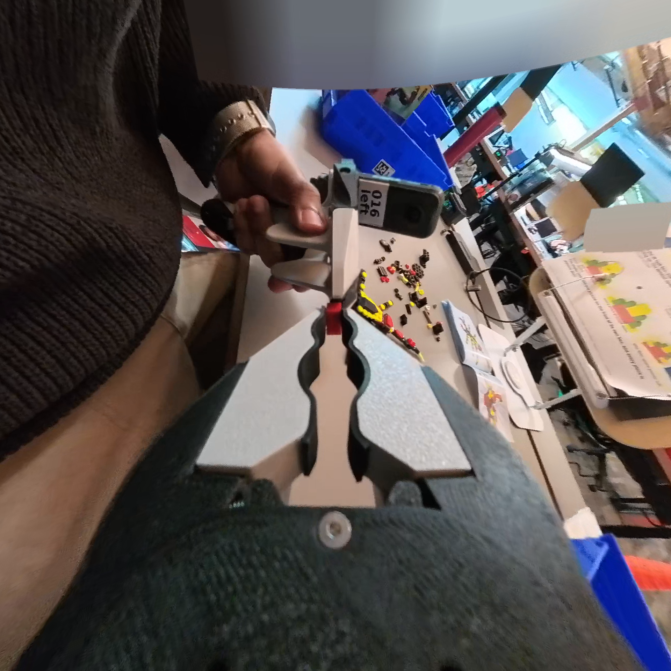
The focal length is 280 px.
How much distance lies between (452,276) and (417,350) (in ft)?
1.089

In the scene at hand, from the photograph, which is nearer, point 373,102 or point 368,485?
point 368,485

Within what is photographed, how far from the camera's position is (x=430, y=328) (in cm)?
47.3

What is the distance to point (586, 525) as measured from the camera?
20.76 inches

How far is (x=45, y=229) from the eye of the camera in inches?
4.43

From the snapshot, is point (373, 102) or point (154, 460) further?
point (373, 102)

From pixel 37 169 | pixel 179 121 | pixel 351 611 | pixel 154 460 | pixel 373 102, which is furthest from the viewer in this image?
pixel 373 102

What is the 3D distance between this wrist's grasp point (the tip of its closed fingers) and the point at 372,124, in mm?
496

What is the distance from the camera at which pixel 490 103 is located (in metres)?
4.135

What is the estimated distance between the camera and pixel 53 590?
167 mm

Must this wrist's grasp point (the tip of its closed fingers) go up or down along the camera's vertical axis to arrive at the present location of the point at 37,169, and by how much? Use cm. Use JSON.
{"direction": "up", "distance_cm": 5.3}

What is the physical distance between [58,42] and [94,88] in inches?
0.89

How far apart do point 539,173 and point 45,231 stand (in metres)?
2.614

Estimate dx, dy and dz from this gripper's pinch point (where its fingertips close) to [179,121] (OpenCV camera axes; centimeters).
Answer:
(-12.5, -15.8, 7.3)

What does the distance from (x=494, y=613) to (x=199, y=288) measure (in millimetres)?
320

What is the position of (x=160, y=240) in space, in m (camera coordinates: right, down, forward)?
(-0.109, -0.059, 0.176)

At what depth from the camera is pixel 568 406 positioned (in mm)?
2069

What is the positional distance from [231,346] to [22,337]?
0.434 feet

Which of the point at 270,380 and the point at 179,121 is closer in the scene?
the point at 270,380

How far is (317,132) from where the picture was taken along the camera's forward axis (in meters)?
0.519

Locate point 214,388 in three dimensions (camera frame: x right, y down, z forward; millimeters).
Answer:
(-37, 16, 85)

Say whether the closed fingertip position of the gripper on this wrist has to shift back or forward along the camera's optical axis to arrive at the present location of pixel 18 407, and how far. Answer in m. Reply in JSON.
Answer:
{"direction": "back", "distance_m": 0.033}

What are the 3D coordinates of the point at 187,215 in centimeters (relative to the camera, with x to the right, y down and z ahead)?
(-17.6, -14.2, 33.4)

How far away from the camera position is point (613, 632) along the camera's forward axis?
42 millimetres

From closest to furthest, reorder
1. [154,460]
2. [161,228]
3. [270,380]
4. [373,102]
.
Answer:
[154,460], [270,380], [161,228], [373,102]

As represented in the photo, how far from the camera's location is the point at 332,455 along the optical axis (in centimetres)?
24.9

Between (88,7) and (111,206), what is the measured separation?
7.3 centimetres
